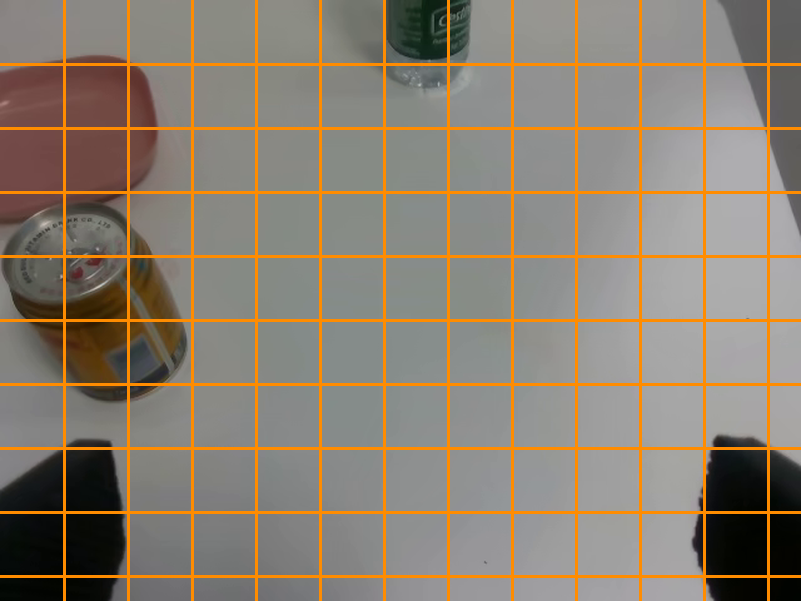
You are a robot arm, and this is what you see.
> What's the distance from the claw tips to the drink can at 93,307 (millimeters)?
roughly 259 millimetres
